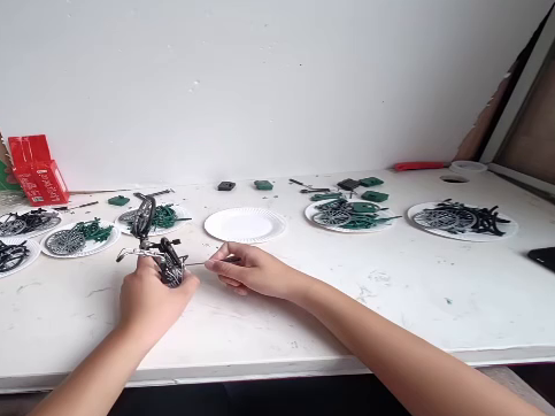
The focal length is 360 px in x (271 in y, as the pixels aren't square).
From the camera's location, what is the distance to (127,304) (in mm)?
400

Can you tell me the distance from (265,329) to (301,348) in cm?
4.7

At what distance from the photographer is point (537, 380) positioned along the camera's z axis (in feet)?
2.95

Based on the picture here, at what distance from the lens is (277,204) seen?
2.548 feet

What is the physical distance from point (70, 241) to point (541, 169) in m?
1.01

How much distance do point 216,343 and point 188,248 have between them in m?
0.22

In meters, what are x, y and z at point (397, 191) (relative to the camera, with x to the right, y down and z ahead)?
(0.235, -0.046, 0.865)

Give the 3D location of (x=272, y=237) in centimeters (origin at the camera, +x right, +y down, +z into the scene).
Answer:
(-1.5, 7.0, 65.3)

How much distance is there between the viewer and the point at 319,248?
63.4 cm

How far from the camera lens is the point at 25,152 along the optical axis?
680 mm

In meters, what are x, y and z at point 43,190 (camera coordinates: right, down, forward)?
(-0.528, -0.054, 0.719)

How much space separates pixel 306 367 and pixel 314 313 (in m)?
0.08

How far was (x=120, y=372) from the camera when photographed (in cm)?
34.1

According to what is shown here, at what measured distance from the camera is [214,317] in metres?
0.46

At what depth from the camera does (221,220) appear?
0.69m

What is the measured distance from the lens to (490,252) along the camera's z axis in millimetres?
656
